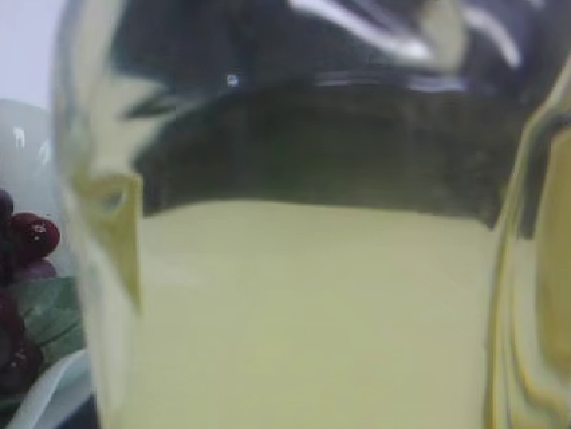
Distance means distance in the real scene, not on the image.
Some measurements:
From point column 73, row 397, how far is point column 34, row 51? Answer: ~31.5 cm
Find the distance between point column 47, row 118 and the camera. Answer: Maybe 32.3 cm.
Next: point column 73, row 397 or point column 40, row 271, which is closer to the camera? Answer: That would be point column 73, row 397.
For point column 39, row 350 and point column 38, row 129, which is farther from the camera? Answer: point column 38, row 129
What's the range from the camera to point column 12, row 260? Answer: About 28.5 cm from the camera.
